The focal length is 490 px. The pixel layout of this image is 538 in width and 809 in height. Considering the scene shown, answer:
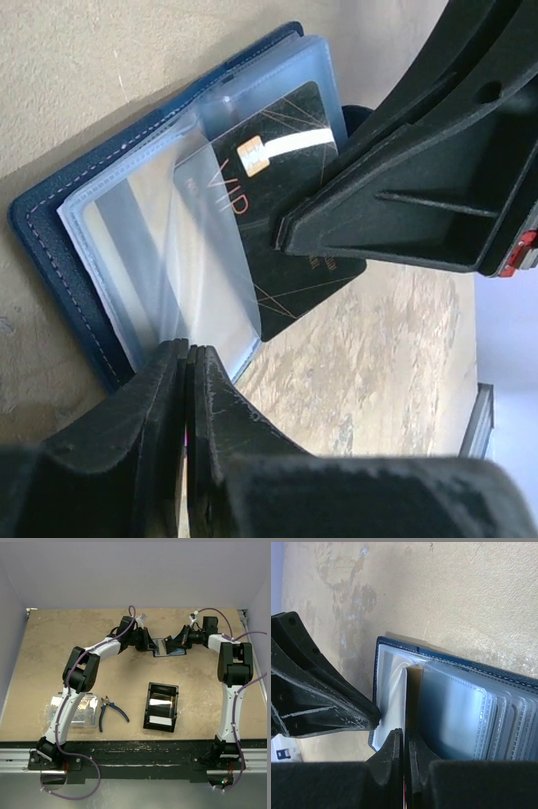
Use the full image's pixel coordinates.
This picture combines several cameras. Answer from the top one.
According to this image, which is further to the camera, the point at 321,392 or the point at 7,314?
the point at 321,392

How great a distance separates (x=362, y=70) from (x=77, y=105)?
0.20 meters

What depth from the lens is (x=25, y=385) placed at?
0.378 feet

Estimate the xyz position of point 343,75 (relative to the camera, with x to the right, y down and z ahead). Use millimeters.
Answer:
(38, -101, 259)

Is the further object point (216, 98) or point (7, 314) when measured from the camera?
point (216, 98)

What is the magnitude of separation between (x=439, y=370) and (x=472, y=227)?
324 mm

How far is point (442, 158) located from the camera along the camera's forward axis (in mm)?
177

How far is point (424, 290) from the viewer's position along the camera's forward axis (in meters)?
0.42

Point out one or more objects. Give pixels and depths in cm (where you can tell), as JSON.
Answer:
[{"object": "navy card holder", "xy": [48, 241], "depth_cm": 11.2}, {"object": "clear sleeve", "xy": [201, 269]}, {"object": "dark card", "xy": [289, 145], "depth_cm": 16.8}]

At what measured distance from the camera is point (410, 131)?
168mm

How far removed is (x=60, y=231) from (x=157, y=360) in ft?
0.13

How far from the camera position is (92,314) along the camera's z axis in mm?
125

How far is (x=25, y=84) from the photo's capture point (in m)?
0.11

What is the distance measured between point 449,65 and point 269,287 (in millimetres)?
101

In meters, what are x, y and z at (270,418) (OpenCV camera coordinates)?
(0.000, 0.068, 0.220)

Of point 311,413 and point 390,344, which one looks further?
point 390,344

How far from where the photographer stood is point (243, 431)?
79mm

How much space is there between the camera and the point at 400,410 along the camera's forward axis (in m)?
0.38
